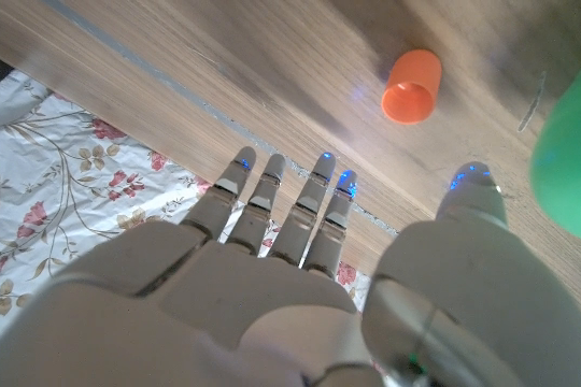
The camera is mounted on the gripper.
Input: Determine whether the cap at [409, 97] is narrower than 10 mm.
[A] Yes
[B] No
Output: [B]
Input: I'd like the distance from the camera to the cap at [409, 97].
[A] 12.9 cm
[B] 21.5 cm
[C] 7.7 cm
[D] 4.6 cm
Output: [A]
